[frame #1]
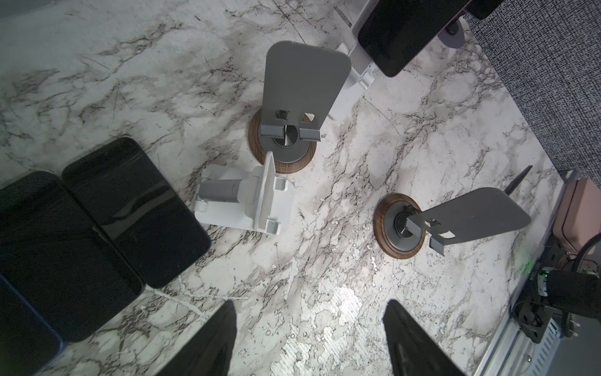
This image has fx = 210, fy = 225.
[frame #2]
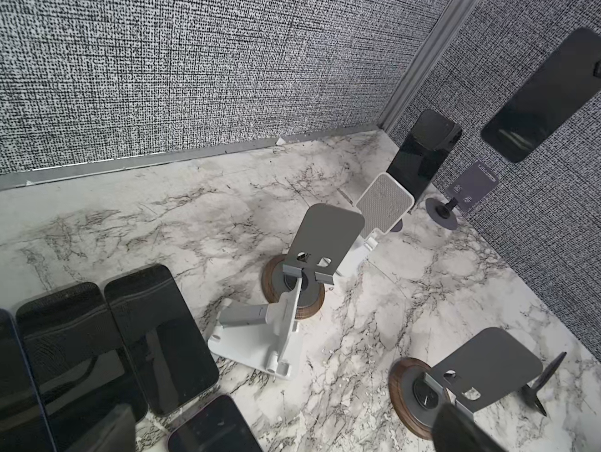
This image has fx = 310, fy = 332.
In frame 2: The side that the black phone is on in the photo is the left.
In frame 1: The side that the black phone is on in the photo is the left.
